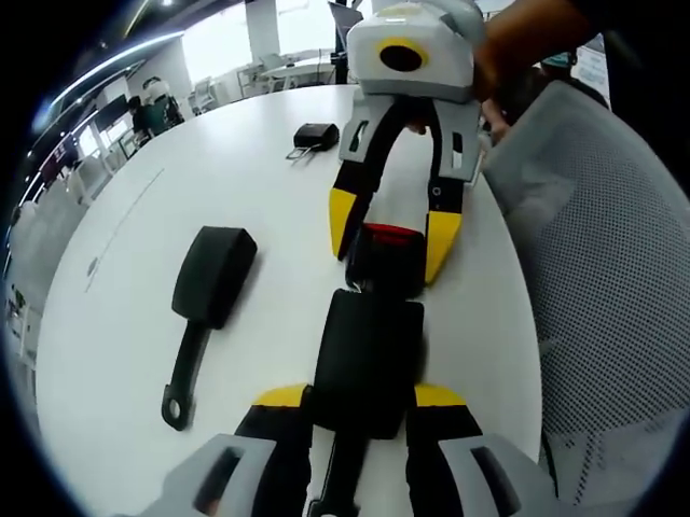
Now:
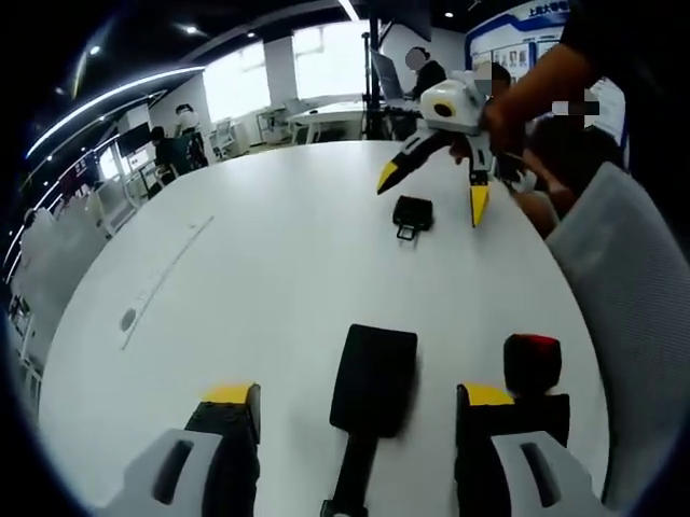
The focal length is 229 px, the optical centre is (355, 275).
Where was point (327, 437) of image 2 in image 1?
[182, 324]
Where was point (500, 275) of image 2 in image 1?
[394, 185]
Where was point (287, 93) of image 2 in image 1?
[268, 49]
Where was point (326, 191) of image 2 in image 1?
[255, 131]
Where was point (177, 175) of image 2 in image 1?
[153, 137]
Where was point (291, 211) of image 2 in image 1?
[220, 152]
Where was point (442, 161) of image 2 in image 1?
hidden
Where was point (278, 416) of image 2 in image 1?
[159, 308]
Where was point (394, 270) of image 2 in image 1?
[277, 185]
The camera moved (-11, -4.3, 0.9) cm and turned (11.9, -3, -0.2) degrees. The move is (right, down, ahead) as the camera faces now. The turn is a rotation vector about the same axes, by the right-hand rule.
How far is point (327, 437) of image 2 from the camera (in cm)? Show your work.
In image 1: (182, 324)
Lens distortion: too large to triangulate
Depth by eye: about 12.6 cm
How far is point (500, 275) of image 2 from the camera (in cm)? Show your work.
In image 1: (394, 185)
Lens distortion: too large to triangulate
Depth by eye: about 21.7 cm
